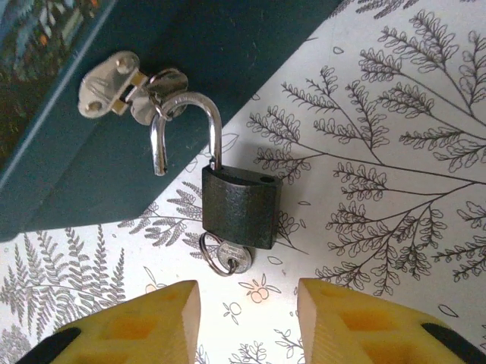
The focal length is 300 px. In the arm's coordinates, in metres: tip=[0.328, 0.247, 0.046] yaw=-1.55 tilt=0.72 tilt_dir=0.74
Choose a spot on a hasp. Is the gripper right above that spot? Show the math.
Hasp: at (114, 83)
Going straight down, the gripper lands at: (287, 273)
Error right in the image ≈ -0.019 m
Error up in the image ≈ 0.060 m
Image right, in the arm's axes = (cos(yaw), sin(yaw)) = (cos(-1.55), sin(-1.55)) = (0.021, -1.000)
Image up, in the arm's axes = (-sin(yaw), cos(yaw)) = (1.000, 0.021)
Move = error right × image right + error up × image up = -0.019 × (0.021, -1.000) + 0.060 × (1.000, 0.021) = (0.060, 0.020) m
Goal = tip + move = (0.328, 0.247) + (0.060, 0.020) = (0.388, 0.267) m
Distance to move = √(0.060² + 0.020²) = 0.063 m
Lined up (within 0.02 m)? 0.063 ≥ 0.02, so no
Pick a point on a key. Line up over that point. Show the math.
Key: at (228, 262)
Going straight down, the gripper lands at: (287, 273)
Error right in the image ≈ -0.028 m
Error up in the image ≈ 0.003 m
Image right, in the arm's axes = (cos(yaw), sin(yaw)) = (cos(-1.55), sin(-1.55)) = (0.021, -1.000)
Image up, in the arm's axes = (-sin(yaw), cos(yaw)) = (1.000, 0.021)
Move = error right × image right + error up × image up = -0.028 × (0.021, -1.000) + 0.003 × (1.000, 0.021) = (0.002, 0.028) m
Goal = tip + move = (0.328, 0.247) + (0.002, 0.028) = (0.330, 0.275) m
Distance to move = √(0.002² + 0.028²) = 0.028 m
Lined up to begin with (within 0.02 m)? 0.028 ≥ 0.02, so no
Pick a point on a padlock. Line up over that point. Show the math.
Padlock: at (241, 206)
Going straight down, the gripper lands at: (287, 273)
Error right in the image ≈ -0.008 m
Error up in the image ≈ 0.027 m
Image right, in the arm's axes = (cos(yaw), sin(yaw)) = (cos(-1.55), sin(-1.55)) = (0.021, -1.000)
Image up, in the arm's axes = (-sin(yaw), cos(yaw)) = (1.000, 0.021)
Move = error right × image right + error up × image up = -0.008 × (0.021, -1.000) + 0.027 × (1.000, 0.021) = (0.027, 0.009) m
Goal = tip + move = (0.328, 0.247) + (0.027, 0.009) = (0.355, 0.256) m
Distance to move = √(0.027² + 0.009²) = 0.028 m
Lined up to begin with (within 0.02 m)? 0.028 ≥ 0.02, so no
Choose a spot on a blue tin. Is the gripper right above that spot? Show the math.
Blue tin: at (228, 45)
Going straight down, the gripper lands at: (287, 273)
Error right in the image ≈ -0.003 m
Error up in the image ≈ 0.080 m
Image right, in the arm's axes = (cos(yaw), sin(yaw)) = (cos(-1.55), sin(-1.55)) = (0.021, -1.000)
Image up, in the arm's axes = (-sin(yaw), cos(yaw)) = (1.000, 0.021)
Move = error right × image right + error up × image up = -0.003 × (0.021, -1.000) + 0.080 × (1.000, 0.021) = (0.080, 0.005) m
Goal = tip + move = (0.328, 0.247) + (0.080, 0.005) = (0.408, 0.252) m
Distance to move = √(0.080² + 0.005²) = 0.080 m
Lined up (within 0.02 m)? 0.080 ≥ 0.02, so no
